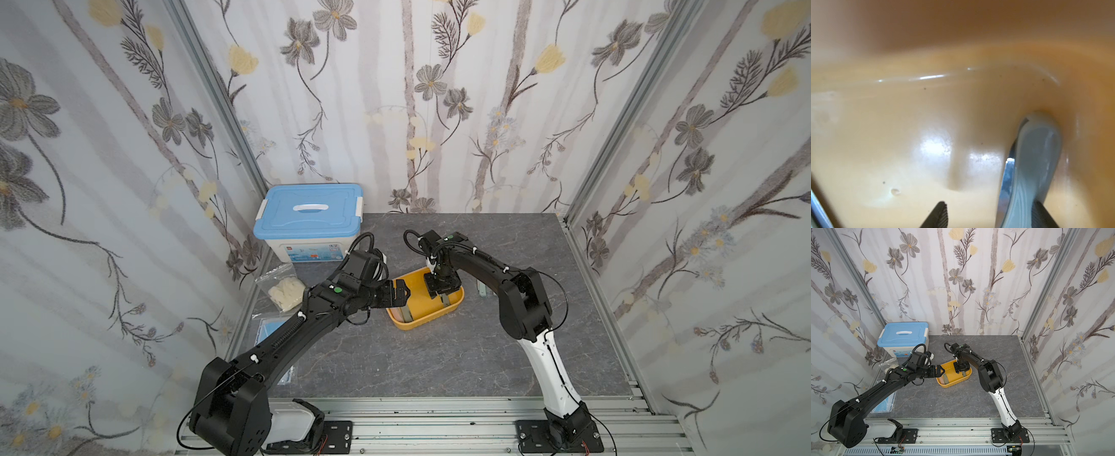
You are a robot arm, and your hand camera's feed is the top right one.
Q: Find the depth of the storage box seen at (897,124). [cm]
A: Maybe 10 cm.
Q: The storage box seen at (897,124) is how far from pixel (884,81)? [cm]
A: ~2 cm
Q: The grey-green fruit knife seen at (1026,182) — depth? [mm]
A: 83 mm from the camera.
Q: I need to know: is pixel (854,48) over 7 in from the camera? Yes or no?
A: No.
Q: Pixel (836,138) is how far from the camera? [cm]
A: Pixel (836,138) sits about 10 cm away.
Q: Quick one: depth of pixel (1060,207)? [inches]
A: 4 in.
